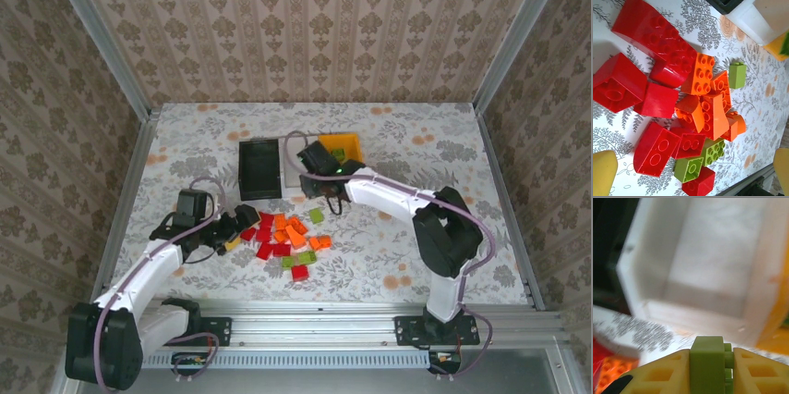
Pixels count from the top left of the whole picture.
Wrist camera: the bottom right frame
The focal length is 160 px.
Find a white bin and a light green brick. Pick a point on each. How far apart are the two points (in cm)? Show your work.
White bin: pixel (687, 315), depth: about 14.9 cm
Light green brick: pixel (706, 355), depth: about 8.4 cm
Difference across the image: about 2.3 cm
Depth difference = 14.9 - 8.4 = 6.5 cm
Total distance = sqrt(difference across the image^2 + depth difference^2) = sqrt(2.3^2 + 6.5^2) = 6.9 cm
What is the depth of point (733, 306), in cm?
18.6
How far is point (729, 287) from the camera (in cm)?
19.0
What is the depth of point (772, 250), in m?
0.117
